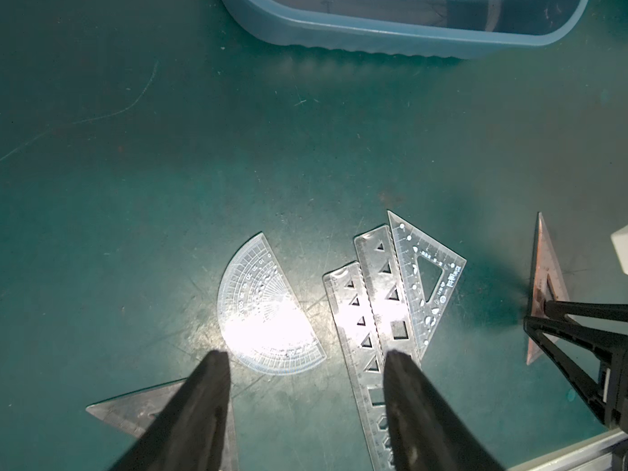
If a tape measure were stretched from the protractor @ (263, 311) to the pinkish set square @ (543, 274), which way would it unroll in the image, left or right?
right
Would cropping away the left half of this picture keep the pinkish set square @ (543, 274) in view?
yes
